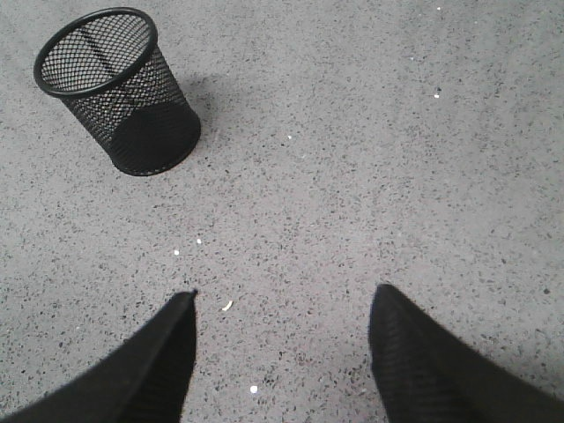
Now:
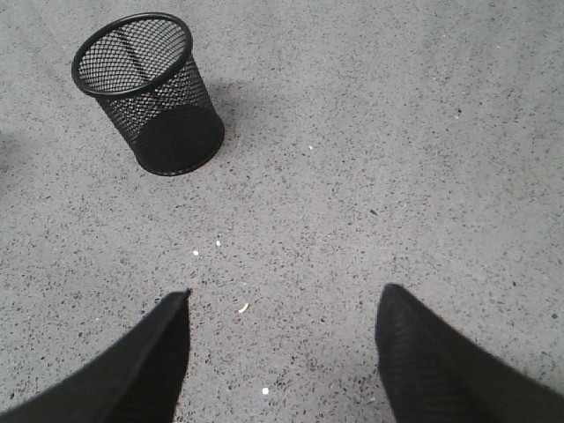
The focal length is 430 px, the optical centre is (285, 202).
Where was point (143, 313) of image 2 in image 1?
[124, 318]
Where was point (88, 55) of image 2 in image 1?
[51, 56]
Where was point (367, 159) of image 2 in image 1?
[348, 144]
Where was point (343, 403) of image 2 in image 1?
[334, 396]
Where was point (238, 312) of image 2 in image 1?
[222, 310]
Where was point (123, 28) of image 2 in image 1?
[87, 26]
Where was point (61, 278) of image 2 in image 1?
[39, 288]
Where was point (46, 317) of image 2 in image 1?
[25, 329]
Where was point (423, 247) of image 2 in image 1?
[408, 230]
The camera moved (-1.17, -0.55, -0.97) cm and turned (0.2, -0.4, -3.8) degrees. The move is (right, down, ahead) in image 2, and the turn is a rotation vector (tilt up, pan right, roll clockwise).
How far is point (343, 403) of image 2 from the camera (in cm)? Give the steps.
Match in image 1: (334, 396)
Lens distortion: small
Without the rotation = (334, 396) rotated by (-0.2, 0.4, 3.8) degrees = (324, 401)
Disparity in x = 324 − 343 = -19 px
Pixels from centre = 324 − 285 = 39 px
Depth = (focal length × move right − pixels from centre × move ahead) ÷ disparity = (430 × (-1.17) − 39 × (-0.97)) ÷ (-19) = (-503.1 − (-37.83)) ÷ (-19) = -465.27 ÷ (-19) = 24.5 cm
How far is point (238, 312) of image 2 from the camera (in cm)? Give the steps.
Match in image 1: (222, 310)
Lens distortion: small
Without the rotation = (222, 310) rotated by (-0.2, 0.4, 3.8) degrees = (218, 307)
Disparity in x = 218 − 238 = -20 px
Pixels from centre = 218 − 285 = -67 px
Depth = (focal length × move right − pixels from centre × move ahead) ÷ disparity = (430 × (-1.17) − (-67) × (-0.97)) ÷ (-20) = (-503.1 − 64.99) ÷ (-20) = -568.09 ÷ (-20) = 28.4 cm
